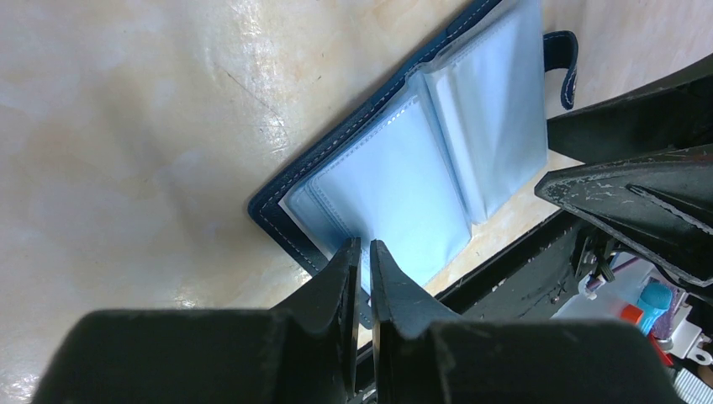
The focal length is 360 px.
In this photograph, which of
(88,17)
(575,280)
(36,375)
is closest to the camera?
(36,375)

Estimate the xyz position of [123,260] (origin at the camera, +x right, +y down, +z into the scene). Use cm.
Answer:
(-6.9, 1.7, 10.4)

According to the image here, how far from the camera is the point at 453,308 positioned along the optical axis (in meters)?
0.252

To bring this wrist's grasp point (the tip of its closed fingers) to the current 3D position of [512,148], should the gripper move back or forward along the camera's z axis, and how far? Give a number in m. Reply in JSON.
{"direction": "forward", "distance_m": 0.027}

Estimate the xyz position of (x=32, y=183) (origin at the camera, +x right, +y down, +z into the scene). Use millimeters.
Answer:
(-78, -4, 85)

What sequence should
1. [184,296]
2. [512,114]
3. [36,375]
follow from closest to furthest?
[36,375] → [184,296] → [512,114]

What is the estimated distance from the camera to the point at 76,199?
9.1 centimetres

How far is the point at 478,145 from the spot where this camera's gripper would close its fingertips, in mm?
69

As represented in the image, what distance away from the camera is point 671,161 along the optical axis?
0.140 m

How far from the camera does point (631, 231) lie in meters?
0.164

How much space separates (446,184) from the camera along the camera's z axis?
161 mm

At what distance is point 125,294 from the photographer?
108 mm

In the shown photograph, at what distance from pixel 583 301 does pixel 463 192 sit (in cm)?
38.0

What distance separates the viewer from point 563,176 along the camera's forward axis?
0.524 ft

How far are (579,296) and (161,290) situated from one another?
1.476ft

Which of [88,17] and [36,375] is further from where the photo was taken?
[88,17]

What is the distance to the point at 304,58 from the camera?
0.373 ft

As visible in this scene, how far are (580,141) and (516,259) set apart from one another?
0.123m

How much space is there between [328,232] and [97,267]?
71 millimetres

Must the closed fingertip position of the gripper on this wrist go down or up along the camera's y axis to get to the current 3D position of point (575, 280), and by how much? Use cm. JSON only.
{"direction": "down", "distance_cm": 6.2}

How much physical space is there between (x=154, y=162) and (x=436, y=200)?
0.110 meters

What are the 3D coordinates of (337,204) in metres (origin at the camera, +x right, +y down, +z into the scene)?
(-0.009, 0.001, 0.132)

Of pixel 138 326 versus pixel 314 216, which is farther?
pixel 314 216

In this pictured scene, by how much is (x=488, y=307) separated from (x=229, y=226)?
226 millimetres

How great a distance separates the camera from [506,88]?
0.157 m

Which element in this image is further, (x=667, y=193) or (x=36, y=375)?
(x=667, y=193)

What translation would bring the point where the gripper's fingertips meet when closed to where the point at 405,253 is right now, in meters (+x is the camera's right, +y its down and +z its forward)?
(0.020, 0.004, 0.016)
